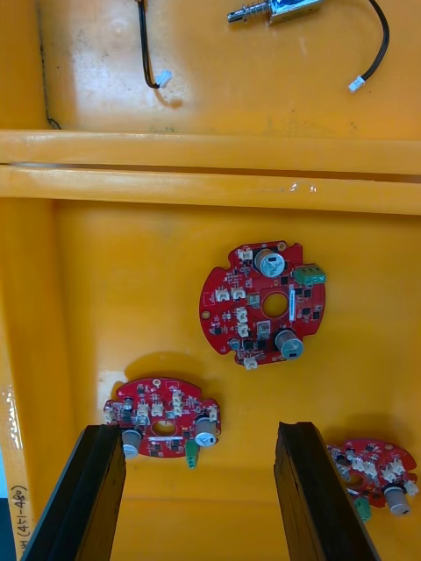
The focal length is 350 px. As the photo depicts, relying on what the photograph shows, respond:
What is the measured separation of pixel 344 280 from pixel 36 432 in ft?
0.780

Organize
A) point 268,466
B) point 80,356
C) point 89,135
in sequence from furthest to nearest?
point 268,466
point 80,356
point 89,135

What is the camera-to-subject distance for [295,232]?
236 mm

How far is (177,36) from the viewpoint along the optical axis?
0.671ft

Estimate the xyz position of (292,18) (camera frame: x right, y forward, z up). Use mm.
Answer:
(53, 200, 149)

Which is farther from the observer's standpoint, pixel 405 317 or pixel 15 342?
pixel 405 317

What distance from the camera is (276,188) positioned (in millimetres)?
166

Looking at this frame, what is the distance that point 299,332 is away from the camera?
0.254 m

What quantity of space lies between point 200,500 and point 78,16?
38.3cm

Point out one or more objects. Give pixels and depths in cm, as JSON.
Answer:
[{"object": "board", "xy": [263, 302], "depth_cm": 24.4}]

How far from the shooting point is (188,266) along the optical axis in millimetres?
245

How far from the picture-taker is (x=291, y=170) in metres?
0.166

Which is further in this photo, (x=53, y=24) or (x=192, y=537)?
(x=192, y=537)

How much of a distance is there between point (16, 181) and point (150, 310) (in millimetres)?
126

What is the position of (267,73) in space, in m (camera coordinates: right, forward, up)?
(0.040, 0.209, 0.122)

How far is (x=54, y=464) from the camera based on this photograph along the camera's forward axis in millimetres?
257

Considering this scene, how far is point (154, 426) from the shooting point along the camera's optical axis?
27.9cm

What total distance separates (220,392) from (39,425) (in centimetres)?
13.4
